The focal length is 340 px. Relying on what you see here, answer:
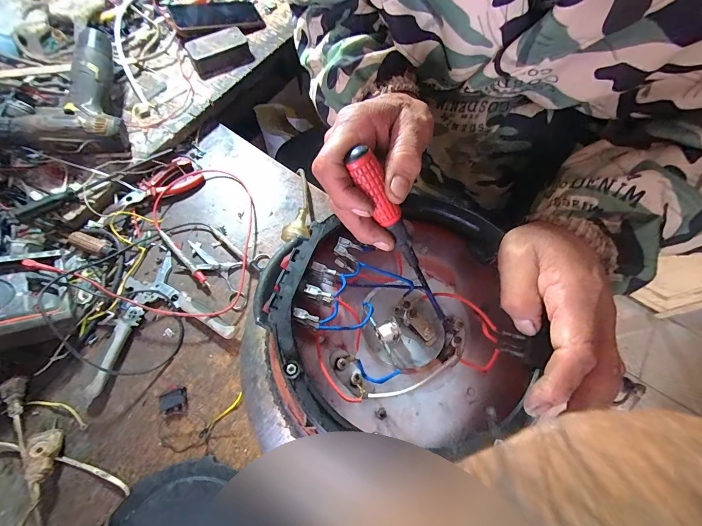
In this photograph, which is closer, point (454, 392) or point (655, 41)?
point (655, 41)

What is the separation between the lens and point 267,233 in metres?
0.509

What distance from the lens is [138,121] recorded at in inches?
21.63

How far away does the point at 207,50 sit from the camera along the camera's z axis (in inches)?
23.00

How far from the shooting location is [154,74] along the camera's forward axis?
595mm

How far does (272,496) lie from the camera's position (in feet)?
1.253

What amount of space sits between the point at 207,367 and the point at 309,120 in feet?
2.798

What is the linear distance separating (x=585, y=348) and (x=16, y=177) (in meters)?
0.714

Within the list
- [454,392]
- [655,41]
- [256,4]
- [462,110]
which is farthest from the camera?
[256,4]

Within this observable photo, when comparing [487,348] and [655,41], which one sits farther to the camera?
[487,348]

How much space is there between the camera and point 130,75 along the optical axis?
1.867 feet

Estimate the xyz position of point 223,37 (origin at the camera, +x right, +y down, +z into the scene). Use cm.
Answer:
(-22.7, -40.2, 59.1)

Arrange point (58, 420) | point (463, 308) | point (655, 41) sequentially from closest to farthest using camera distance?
1. point (655, 41)
2. point (463, 308)
3. point (58, 420)

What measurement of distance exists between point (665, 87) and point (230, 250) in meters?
0.486

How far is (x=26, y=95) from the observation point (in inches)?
20.79

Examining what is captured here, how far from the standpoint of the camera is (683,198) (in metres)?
0.242

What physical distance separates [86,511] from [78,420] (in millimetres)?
96

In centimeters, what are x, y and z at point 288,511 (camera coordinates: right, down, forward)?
(-7.0, 27.8, 38.0)

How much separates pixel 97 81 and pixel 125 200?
0.188 metres

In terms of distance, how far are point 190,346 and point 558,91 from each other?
1.543ft

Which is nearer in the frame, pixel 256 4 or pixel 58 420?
pixel 58 420

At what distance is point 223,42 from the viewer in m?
0.590

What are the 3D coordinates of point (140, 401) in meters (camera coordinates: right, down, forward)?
(-0.257, 0.169, 0.410)
